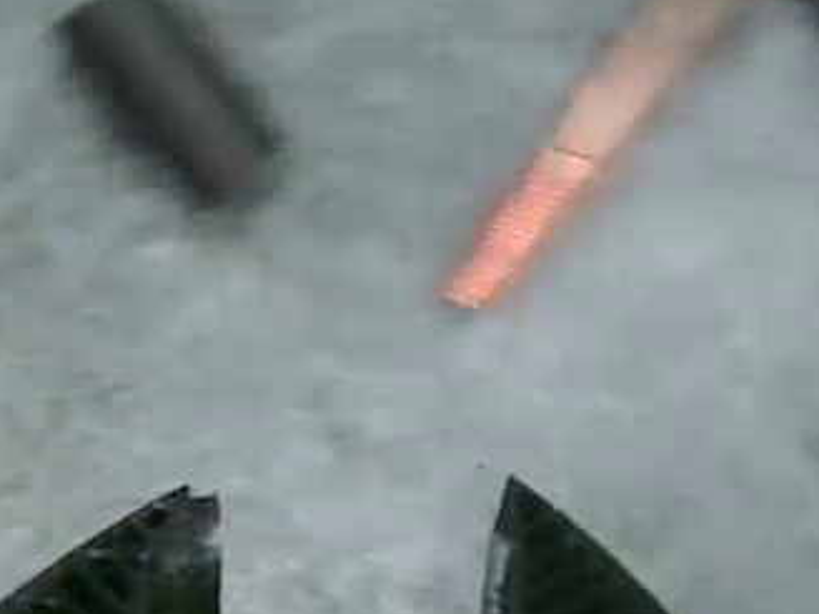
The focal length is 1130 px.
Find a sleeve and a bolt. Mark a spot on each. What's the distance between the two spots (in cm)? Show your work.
Sleeve: at (169, 86), depth ≈ 16.8 cm
Bolt: at (614, 88), depth ≈ 17.3 cm
Gap in the image plane ≈ 6.7 cm
Depth gap = 17.3 − 16.8 = 0.5 cm
Straight-line distance = √(gap in the image plane² + depth gap²) = √(6.7² + 0.5²) = 6.7 cm
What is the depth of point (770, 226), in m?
0.182
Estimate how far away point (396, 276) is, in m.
0.183
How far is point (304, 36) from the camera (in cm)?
17.0
